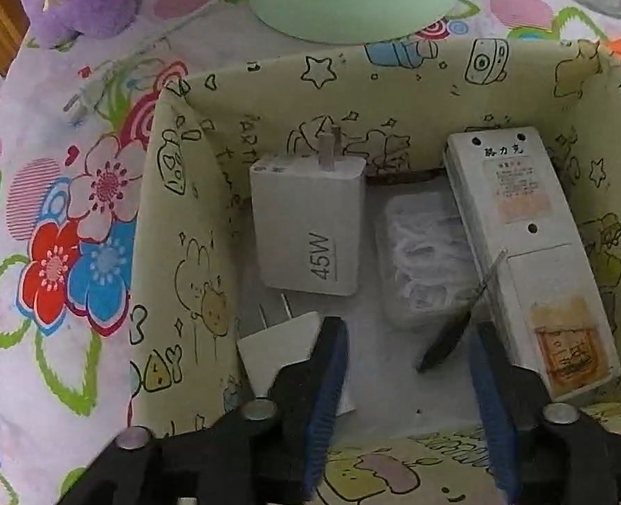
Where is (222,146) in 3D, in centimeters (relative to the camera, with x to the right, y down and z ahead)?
(-4.1, -4.7, 18.7)

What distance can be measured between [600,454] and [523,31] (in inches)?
12.29

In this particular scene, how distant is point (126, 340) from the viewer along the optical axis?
0.735 ft

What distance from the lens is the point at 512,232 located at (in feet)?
0.509

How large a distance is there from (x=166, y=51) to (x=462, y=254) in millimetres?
268

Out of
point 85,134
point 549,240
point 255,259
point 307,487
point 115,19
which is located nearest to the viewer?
point 307,487

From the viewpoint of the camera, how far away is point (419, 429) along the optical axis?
0.183 metres

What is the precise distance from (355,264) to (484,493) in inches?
4.37

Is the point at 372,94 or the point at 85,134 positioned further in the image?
the point at 85,134

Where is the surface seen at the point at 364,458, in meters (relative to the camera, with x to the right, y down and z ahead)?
(0.016, 0.073, 0.136)

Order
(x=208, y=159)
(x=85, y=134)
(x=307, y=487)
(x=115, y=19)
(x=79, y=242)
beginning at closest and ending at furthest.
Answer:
(x=307, y=487) < (x=208, y=159) < (x=79, y=242) < (x=85, y=134) < (x=115, y=19)

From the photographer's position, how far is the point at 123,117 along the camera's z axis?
27.9 cm

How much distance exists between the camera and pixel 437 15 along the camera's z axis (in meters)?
0.272

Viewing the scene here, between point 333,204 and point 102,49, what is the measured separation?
11.29 inches

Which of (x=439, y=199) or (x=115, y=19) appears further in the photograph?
(x=115, y=19)

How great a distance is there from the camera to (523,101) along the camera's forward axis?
0.527ft

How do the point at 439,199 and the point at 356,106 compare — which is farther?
the point at 439,199

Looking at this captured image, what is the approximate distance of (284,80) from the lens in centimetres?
15.2

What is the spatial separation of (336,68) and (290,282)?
95 millimetres

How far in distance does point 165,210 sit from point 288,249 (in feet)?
0.200

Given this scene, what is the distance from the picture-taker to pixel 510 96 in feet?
0.520

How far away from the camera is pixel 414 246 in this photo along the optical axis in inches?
7.48

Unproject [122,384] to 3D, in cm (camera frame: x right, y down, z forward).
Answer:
(-10.9, 7.4, 21.7)
